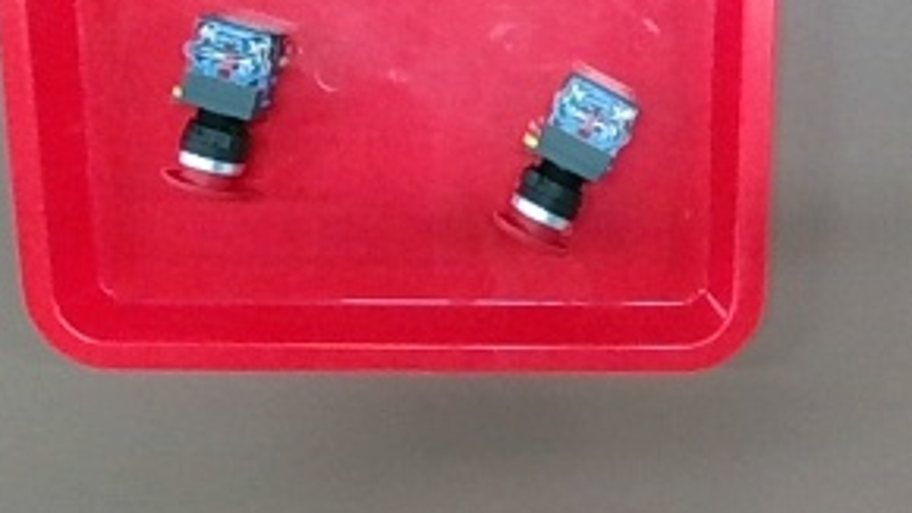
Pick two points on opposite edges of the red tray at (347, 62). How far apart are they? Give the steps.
Real size ≈ 33.0 cm
Edge pixels: (2, 59), (772, 67)
Size in the image = sqrt((772 - 2)^2 + (67 - 59)^2) = 770 px
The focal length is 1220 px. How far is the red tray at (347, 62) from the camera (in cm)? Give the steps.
Depth = focal length * real size / size in the image = 1220 * 33.0 / 770 = 52.3 cm
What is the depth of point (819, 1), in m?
0.550
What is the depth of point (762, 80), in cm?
53.5
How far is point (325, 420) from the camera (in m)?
0.589
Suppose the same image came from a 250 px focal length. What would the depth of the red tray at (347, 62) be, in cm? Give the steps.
Depth = focal length * real size / size in the image = 250 * 33.0 / 770 = 10.7 cm
